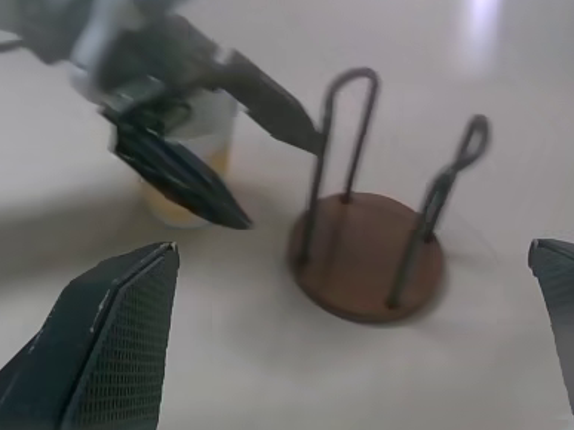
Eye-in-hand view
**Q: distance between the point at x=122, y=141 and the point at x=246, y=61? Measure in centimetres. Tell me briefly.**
The point at x=122, y=141 and the point at x=246, y=61 sit about 8.4 cm from each other.

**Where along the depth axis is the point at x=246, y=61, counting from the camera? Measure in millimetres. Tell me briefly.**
The range from the camera to the point at x=246, y=61 is 324 mm.

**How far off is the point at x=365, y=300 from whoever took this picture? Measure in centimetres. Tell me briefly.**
The range from the camera to the point at x=365, y=300 is 35.9 cm.

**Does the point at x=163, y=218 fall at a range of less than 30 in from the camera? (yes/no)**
Yes

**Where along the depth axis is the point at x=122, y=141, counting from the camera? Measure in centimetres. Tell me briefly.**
The estimated depth of the point at x=122, y=141 from the camera is 28.9 cm.

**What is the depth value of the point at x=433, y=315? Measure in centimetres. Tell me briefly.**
Relative to the camera, the point at x=433, y=315 sits at a depth of 36.1 cm.

